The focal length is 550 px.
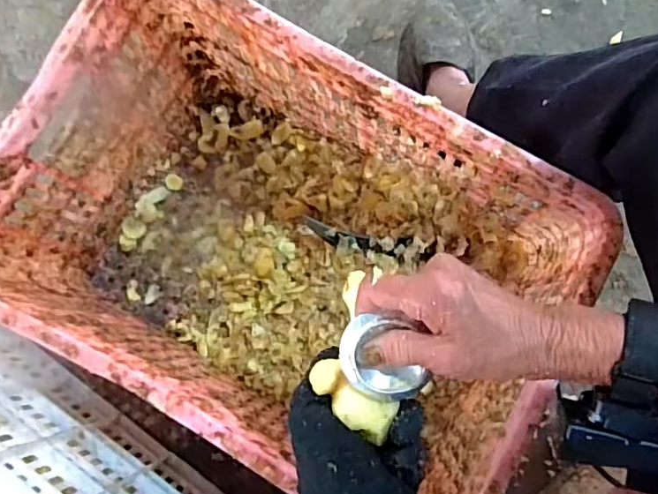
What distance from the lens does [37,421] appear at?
61.0cm

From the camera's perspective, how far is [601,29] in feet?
2.512

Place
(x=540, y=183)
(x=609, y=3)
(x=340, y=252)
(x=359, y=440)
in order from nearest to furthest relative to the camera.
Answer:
(x=359, y=440), (x=540, y=183), (x=340, y=252), (x=609, y=3)

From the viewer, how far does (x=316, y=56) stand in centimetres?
50.1

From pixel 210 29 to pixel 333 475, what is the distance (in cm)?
47.6

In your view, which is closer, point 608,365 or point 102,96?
point 608,365

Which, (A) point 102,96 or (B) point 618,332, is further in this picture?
(A) point 102,96

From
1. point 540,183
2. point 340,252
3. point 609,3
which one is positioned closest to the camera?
point 540,183

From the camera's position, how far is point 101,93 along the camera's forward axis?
57.7 cm

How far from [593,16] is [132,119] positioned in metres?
0.650

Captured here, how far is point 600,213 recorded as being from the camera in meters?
0.454

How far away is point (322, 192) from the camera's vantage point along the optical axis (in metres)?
0.697

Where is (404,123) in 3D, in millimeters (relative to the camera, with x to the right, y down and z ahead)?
(73, -117, 519)

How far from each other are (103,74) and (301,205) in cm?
25.8

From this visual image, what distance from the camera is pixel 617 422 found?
0.957ft

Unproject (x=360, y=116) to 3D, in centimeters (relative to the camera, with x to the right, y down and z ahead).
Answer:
(3.5, -13.5, 56.6)

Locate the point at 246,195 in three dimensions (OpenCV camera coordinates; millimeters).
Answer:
(-105, -68, 746)

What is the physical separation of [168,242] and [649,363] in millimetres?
608

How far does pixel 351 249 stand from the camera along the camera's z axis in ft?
2.143

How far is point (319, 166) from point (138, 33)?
0.834 ft

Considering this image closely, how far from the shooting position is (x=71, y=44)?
0.520 metres

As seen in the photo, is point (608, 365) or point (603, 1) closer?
point (608, 365)

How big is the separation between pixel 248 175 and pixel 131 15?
0.807 ft
